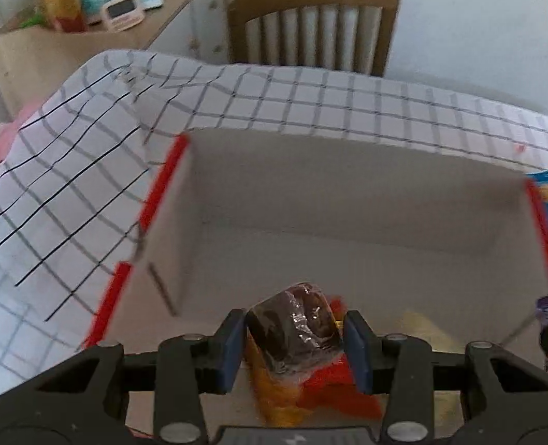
Can you tell if the dark brown wrapped cake near [296, 329] is more than 100mm away from the camera?
[1] No [2] Yes
[2] Yes
Can you tell if the spot at [186, 132] is more than 690mm away from the camera?
[1] Yes [2] No
[2] No
Can you tell if the spot at [168, 72] is more than 370mm away from the camera?
[1] Yes [2] No
[1] Yes
Can you tell if the spot at [88, 17] is more than 300mm away from the camera?
[1] No [2] Yes
[2] Yes
Can you tell if the spot at [328, 155] is more than 600mm away from the camera?
[1] Yes [2] No
[2] No
Can you tell if the open cardboard box near [350, 197] is more than 180mm away from the camera?
[1] Yes [2] No
[1] Yes
how far between the open cardboard box near [350, 197] and the dark brown wrapped cake near [296, 329]
[1] 110mm [2] 192mm
[2] 192mm
How far into the scene is the spot at [475, 110], counting from the camera?
[1] 308mm [2] 486mm
[2] 486mm
